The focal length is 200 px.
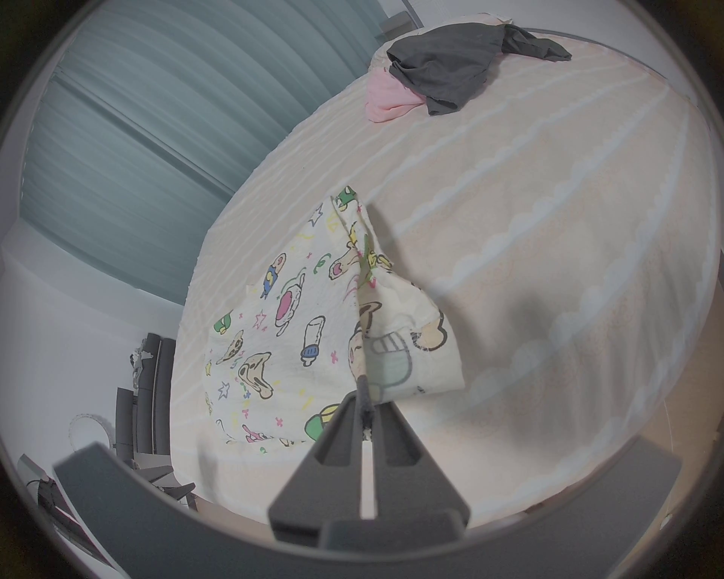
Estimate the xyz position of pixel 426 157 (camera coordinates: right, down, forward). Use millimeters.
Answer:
(80, -164, 205)

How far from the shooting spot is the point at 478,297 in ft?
0.407

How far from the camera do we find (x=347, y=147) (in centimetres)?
33.7

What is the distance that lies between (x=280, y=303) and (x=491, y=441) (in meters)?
0.201

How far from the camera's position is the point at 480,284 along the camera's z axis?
0.127 m

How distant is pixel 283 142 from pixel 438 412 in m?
1.207

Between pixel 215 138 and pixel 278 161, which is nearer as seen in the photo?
pixel 278 161

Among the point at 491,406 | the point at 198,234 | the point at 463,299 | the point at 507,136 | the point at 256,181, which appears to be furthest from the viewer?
the point at 198,234

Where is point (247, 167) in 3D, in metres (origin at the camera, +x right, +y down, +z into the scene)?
(-0.833, -0.899, 1.156)

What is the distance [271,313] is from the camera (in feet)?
0.614

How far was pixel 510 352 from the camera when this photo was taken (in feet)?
0.328

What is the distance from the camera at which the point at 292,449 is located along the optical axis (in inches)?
6.09

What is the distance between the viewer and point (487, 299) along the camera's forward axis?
12.0 cm

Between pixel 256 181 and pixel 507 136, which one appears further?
pixel 256 181

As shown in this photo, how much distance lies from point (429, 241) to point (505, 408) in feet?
0.457

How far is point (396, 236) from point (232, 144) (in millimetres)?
1554

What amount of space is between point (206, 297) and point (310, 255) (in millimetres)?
550

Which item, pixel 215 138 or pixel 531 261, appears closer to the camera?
pixel 531 261

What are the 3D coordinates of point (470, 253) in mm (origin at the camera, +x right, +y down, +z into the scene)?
(86, -29, 140)

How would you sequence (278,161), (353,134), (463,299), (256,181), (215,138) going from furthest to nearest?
(215,138) > (256,181) > (278,161) > (353,134) > (463,299)

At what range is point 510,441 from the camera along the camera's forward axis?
0.079 m

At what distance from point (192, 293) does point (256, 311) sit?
803 millimetres

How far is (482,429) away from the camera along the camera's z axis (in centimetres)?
9.1
